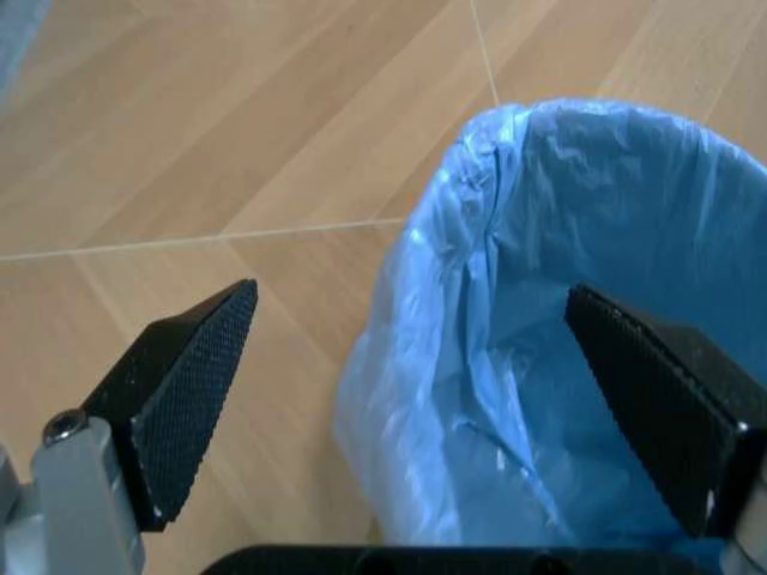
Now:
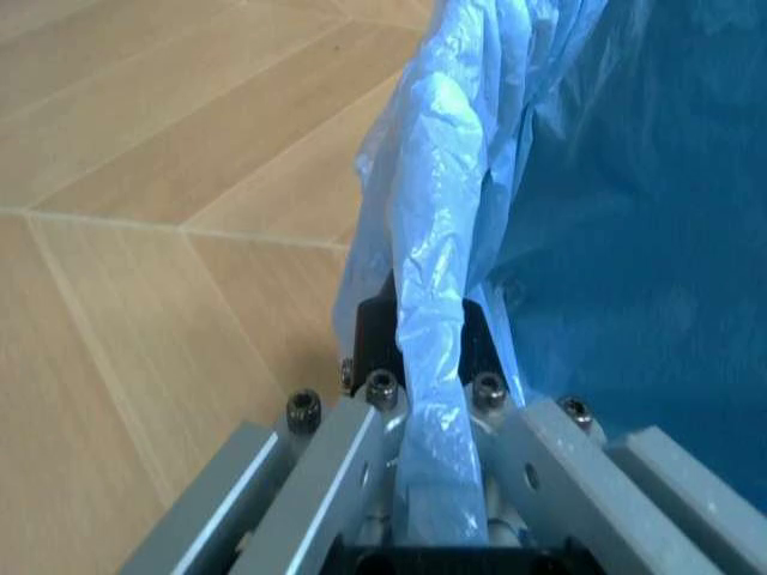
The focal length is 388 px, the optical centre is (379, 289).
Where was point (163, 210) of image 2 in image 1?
[202, 222]
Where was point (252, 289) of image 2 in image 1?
[299, 281]
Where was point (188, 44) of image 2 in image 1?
[204, 58]
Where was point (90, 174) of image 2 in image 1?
[127, 202]
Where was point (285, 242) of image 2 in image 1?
[326, 228]
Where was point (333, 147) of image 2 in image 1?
[361, 125]
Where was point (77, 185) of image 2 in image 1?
[116, 215]
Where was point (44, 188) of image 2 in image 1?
[87, 225]
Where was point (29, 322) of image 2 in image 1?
[90, 356]
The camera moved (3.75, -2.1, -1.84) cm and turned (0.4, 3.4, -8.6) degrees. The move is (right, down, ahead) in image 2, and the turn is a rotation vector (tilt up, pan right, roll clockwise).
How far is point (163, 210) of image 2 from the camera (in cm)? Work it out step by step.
Same point in image 1: (202, 222)
Lens distortion: small, but non-square pixels can throw off triangulation
Depth by eye ≈ 53.1 cm
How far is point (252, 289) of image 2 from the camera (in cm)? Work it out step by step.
Same point in image 1: (299, 281)
Lens distortion: small
With the camera's turn undone = (299, 281) rotated by (-0.4, -3.4, 8.6) degrees = (277, 270)
Shift in x = 277 − 252 = 25 px
Pixels from centre = 277 − 379 = -102 px
Depth = (focal length × move right − pixels from centre × move ahead) ÷ shift = (388 × 3.75 − (-102) × (-1.84)) ÷ 25 = (1455 − 187.68) ÷ 25 = 1267.32 ÷ 25 = 50.7 cm
